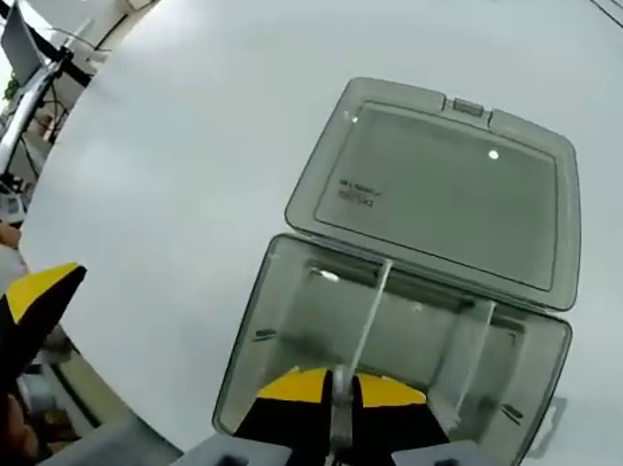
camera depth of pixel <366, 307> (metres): 0.161
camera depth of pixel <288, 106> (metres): 0.219
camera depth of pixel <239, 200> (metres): 0.206
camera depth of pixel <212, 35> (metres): 0.298
